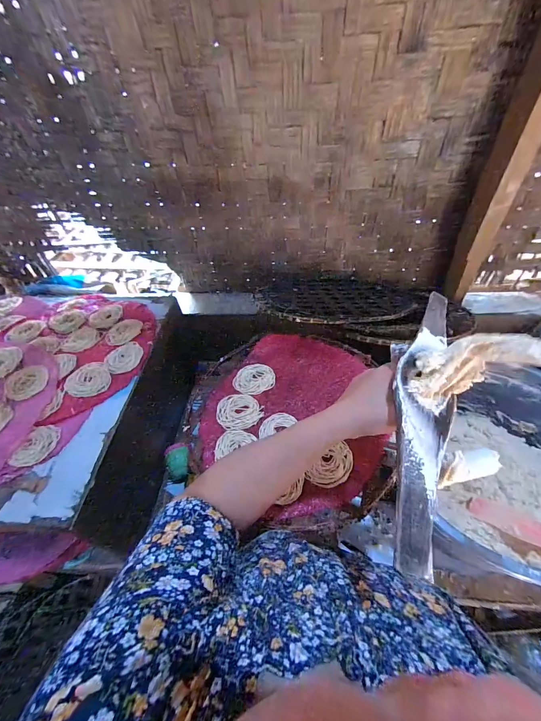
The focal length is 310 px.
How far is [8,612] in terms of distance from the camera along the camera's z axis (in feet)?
3.179

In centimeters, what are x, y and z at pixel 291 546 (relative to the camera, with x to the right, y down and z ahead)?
(2.3, 20.0, 32.5)

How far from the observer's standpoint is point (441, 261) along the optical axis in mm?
830

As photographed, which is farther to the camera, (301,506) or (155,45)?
(155,45)

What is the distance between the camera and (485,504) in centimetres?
52.9

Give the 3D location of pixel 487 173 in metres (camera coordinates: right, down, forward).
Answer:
(0.458, -0.396, 0.645)

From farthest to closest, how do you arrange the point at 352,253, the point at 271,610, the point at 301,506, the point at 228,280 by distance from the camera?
the point at 228,280
the point at 352,253
the point at 301,506
the point at 271,610

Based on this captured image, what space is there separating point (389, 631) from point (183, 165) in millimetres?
881

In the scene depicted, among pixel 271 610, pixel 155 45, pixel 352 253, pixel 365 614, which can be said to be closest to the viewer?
pixel 271 610

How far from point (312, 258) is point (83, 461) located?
2.389 feet

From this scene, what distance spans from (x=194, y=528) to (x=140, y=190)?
828 millimetres

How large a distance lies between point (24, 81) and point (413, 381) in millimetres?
938

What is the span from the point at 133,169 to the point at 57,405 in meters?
0.582

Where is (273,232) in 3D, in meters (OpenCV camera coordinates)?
(0.011, -0.350, 0.842)

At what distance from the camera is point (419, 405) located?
10.73 inches

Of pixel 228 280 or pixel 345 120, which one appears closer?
pixel 345 120

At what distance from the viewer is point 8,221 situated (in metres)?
0.964

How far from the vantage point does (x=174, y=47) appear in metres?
0.574

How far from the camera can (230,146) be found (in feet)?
2.247

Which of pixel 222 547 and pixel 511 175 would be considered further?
pixel 511 175

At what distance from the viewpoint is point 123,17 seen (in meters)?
0.553

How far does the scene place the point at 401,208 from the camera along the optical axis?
751 mm

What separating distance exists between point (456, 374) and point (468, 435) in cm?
45.7
